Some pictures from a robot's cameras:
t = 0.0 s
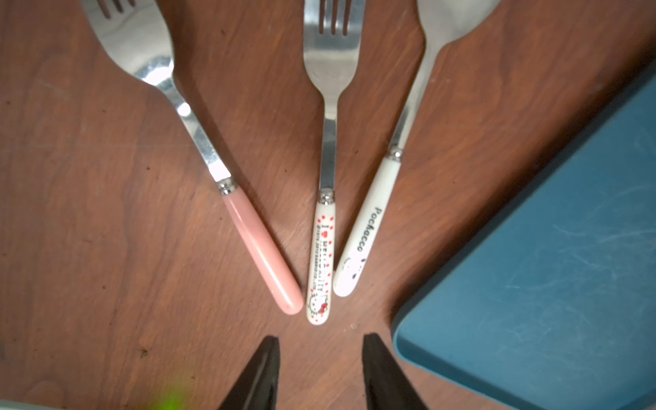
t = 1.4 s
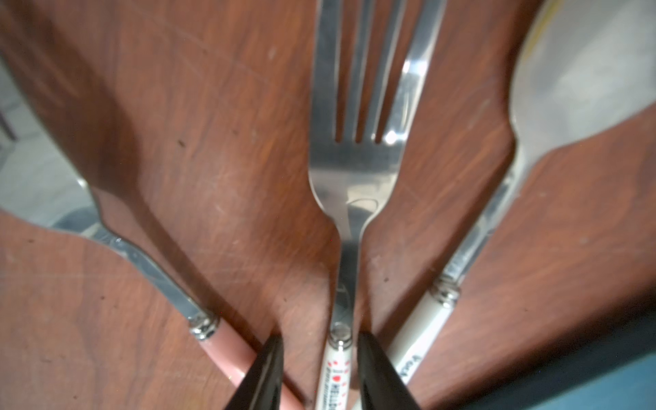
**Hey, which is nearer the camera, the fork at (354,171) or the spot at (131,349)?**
Weighing the fork at (354,171) against the spot at (131,349) for camera distance, the nearer is the fork at (354,171).

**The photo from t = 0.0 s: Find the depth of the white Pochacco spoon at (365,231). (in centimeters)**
The camera depth at the white Pochacco spoon at (365,231) is 12 centimetres.

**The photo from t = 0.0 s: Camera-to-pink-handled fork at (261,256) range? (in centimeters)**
Seen from the camera, the pink-handled fork at (261,256) lies at a depth of 12 centimetres.

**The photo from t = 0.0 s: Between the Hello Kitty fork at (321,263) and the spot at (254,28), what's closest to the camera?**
Of the two, the Hello Kitty fork at (321,263) and the spot at (254,28), the one nearest the camera is the spot at (254,28).

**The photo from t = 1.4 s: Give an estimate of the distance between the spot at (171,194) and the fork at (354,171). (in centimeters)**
Measured point to point, the spot at (171,194) and the fork at (354,171) are 5 centimetres apart.

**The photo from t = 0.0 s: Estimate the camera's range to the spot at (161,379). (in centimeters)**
The estimated depth of the spot at (161,379) from the camera is 17 centimetres.

